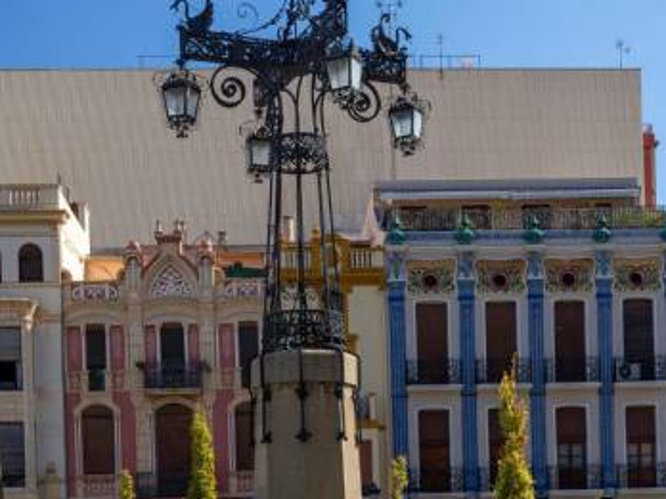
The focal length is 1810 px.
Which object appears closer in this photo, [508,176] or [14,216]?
[14,216]

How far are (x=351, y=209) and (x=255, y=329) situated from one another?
32.8ft

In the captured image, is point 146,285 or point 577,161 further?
point 577,161

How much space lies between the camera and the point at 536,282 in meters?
55.9

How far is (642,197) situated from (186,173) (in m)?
16.1

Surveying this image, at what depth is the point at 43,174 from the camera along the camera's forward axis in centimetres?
6369

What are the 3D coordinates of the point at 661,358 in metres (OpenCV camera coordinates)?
(10.12, 3.36, 56.02)

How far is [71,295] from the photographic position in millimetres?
55680

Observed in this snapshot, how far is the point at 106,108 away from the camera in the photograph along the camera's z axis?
64.6 meters

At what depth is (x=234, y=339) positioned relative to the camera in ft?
183

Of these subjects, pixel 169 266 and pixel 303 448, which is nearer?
pixel 303 448

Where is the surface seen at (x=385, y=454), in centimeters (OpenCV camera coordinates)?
(162, 629, 5564)

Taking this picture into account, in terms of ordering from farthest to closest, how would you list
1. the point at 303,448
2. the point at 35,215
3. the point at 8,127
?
the point at 8,127 → the point at 35,215 → the point at 303,448

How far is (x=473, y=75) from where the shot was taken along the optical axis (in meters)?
66.3

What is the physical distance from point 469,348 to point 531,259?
335cm

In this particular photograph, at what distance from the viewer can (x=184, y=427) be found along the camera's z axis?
183 ft

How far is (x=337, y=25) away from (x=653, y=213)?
3592 cm

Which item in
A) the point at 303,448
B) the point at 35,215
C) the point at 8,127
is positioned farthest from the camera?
the point at 8,127

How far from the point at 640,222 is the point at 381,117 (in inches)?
548

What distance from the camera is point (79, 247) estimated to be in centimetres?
5942

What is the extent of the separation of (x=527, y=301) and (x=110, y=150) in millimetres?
16990

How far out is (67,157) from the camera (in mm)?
64163

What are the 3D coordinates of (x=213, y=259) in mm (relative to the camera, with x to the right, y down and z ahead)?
(-3685, 294, 55887)
